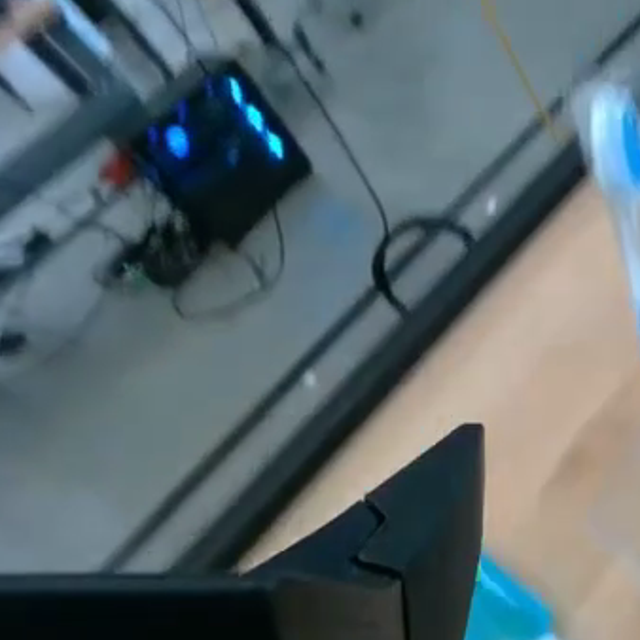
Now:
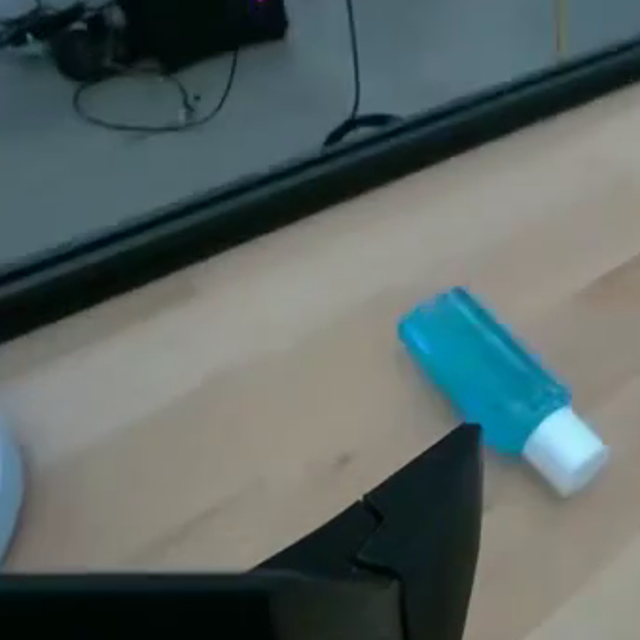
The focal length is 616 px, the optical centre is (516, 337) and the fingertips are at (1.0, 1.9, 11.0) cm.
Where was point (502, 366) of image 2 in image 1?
[497, 609]
